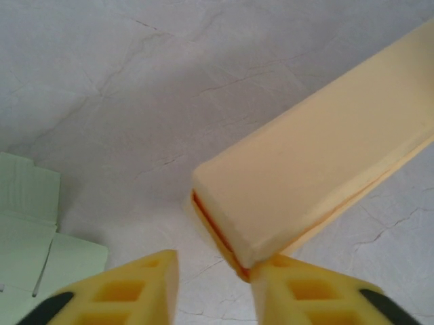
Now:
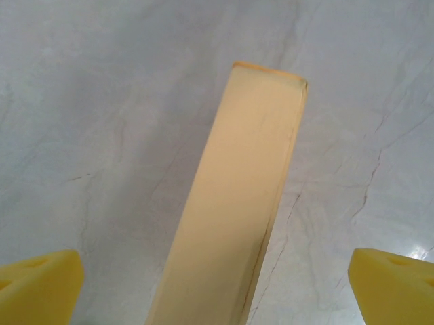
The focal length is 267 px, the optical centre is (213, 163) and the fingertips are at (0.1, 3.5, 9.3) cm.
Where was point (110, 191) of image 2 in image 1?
[165, 60]
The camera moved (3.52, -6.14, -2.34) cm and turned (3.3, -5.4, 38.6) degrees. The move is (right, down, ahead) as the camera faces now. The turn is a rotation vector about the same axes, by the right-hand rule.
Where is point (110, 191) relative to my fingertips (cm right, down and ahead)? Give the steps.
In image 1: (165, 60)
Lens distortion: small
With the camera's turn undone = (165, 60) rotated by (-3.3, 5.4, -38.6) degrees = (143, 120)
Parallax in y = 120 - 191 = -71 px
Pixels from centre = 120 - 163 = -43 px
Depth = (focal length · move down - pixels from centre · move ahead) / parallax = (267 · (-6.14) - (-43) · (-2.34)) / (-71) = (-1639.38 - 100.62) / (-71) = -1740 / (-71) = 24.5 cm
Right of the camera = (x - centre x) · depth / focal length = (110 - 213) · 24.5 / 267 = -9.5 cm
Down from the camera = (y - centre y) · depth / focal length = (191 - 163) · 24.5 / 267 = 2.6 cm
From the fingertips = (right, down, depth) - fingertips = (-9.5, 2.6, 24.5) - (0.1, 3.5, 9.3) = (-9.6, -0.9, 15.2) cm
If I closed now, would that point be between the fingertips? no
